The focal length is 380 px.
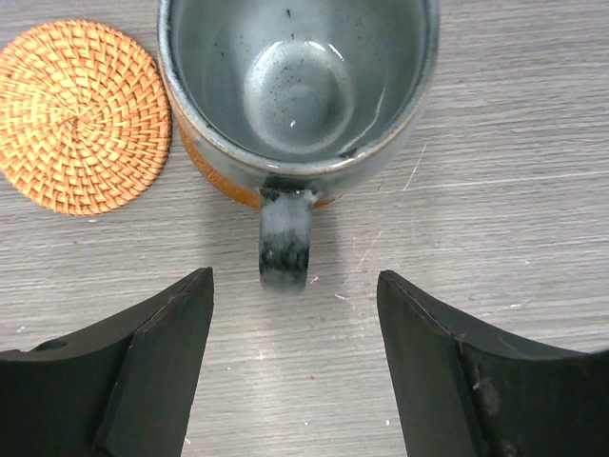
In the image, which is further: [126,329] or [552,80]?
[552,80]

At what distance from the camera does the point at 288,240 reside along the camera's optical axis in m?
0.118

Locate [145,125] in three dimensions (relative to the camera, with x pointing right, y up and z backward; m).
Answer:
(-0.080, 0.056, -0.192)

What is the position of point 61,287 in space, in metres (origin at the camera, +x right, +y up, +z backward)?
(-0.133, -0.030, -0.208)

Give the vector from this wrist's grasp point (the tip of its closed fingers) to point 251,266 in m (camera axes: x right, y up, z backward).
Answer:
(-0.024, -0.001, -0.057)

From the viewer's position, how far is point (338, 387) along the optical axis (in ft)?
0.706

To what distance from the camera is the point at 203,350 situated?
13.7 cm

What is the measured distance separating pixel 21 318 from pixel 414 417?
0.217 meters

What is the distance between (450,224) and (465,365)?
0.147 meters

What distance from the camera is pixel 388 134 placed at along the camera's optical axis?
107 millimetres

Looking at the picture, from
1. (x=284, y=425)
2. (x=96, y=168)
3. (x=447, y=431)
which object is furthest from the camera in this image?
(x=284, y=425)

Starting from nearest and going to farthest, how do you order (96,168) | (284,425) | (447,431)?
(447,431) < (96,168) < (284,425)

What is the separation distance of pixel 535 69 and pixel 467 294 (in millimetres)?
126

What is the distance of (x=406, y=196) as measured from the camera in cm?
20.3

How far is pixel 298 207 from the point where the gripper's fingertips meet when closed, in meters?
0.039

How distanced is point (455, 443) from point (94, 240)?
7.77 inches

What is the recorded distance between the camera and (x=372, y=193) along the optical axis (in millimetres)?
203

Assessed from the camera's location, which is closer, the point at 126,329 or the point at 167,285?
the point at 126,329

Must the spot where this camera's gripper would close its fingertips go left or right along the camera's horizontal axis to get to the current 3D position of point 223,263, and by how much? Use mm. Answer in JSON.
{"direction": "left", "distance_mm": 40}

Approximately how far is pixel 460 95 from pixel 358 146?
0.120 m

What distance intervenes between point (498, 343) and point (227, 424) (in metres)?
0.187

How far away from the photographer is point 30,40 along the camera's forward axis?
0.188 metres

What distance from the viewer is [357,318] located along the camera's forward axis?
210 mm

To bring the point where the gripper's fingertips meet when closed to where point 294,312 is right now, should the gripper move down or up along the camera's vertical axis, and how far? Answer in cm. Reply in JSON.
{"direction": "down", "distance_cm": 2.7}

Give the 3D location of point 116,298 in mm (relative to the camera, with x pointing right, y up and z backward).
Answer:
(-102, -37, -208)

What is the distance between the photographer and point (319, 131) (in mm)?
183

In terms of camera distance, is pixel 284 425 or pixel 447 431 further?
pixel 284 425
